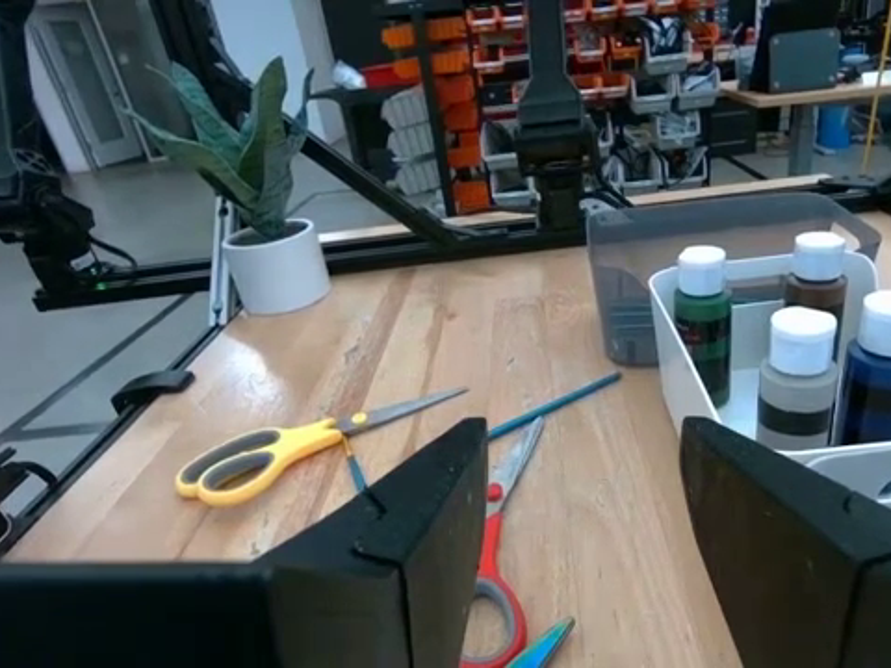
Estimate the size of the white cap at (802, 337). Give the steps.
Physical size ≈ 3.0 cm
Edge pixels: (801, 376), (804, 309)
Size in pixels = √((804 - 801)² + (376 - 309)²) = 67 px
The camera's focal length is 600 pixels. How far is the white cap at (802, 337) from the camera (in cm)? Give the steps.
Depth = focal length · physical size / size in pixels = 600 · 3.0 / 67 = 26.9 cm
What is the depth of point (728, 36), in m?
2.423
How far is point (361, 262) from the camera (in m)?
0.703
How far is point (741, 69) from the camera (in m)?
2.398
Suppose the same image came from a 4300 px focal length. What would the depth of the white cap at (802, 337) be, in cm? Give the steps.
Depth = focal length · physical size / size in pixels = 4300 · 3.0 / 67 = 192.5 cm
